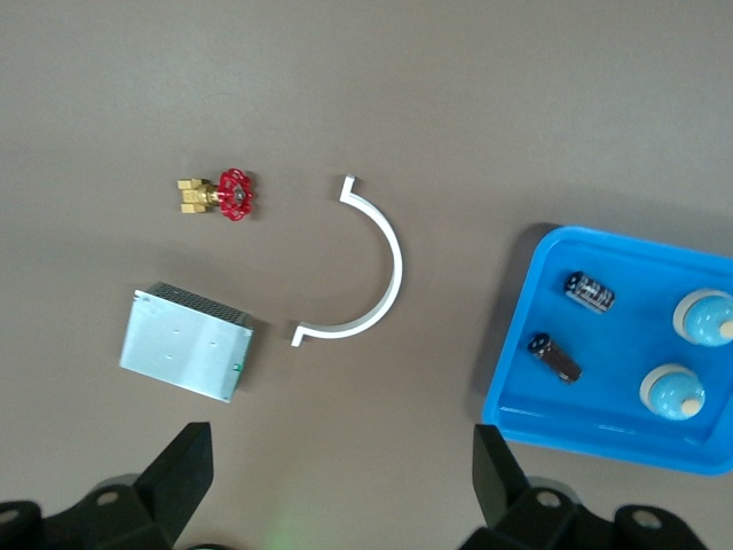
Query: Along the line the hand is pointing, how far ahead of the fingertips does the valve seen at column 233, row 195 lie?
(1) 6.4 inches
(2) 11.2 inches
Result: (2)
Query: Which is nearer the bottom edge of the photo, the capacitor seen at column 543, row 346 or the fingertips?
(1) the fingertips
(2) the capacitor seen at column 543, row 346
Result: (1)
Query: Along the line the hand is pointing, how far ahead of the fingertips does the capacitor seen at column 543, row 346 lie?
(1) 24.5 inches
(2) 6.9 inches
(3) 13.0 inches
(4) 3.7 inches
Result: (3)
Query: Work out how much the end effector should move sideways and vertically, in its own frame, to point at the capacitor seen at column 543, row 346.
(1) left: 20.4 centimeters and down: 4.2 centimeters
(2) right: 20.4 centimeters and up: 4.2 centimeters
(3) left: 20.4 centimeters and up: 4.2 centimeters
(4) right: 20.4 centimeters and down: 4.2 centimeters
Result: (4)
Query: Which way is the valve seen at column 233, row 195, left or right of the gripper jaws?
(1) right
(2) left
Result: (2)
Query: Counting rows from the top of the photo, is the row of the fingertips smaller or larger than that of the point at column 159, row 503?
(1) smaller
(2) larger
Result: (1)
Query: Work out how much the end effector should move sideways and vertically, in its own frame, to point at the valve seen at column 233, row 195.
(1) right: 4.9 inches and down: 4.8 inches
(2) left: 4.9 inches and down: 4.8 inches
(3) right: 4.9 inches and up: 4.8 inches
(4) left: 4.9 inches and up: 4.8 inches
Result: (4)
